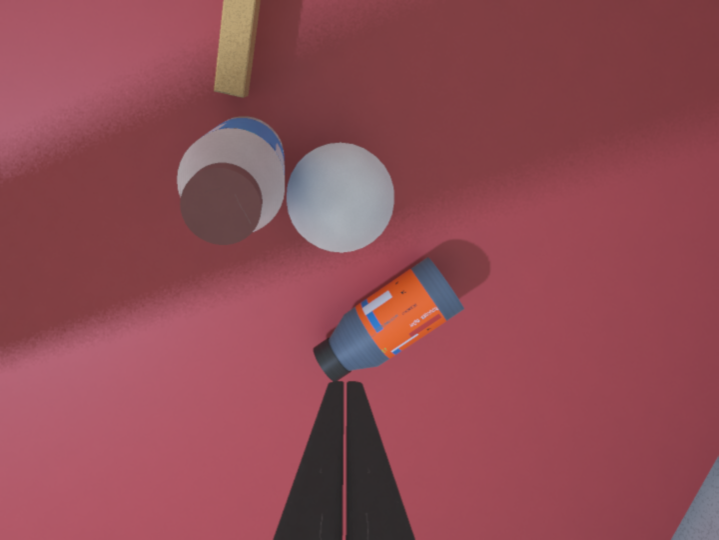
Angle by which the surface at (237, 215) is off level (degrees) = 0 deg
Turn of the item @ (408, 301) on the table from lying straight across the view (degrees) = 34 deg
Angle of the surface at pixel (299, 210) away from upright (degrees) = 36 deg
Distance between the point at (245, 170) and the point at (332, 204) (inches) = 3.2 in
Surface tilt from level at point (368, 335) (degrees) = 29 deg
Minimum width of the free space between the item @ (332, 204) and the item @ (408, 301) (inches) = 1.6 in
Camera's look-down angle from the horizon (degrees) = 67 deg
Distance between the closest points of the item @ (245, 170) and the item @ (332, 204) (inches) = 0.2 in
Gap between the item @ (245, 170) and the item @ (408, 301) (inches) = 4.0 in
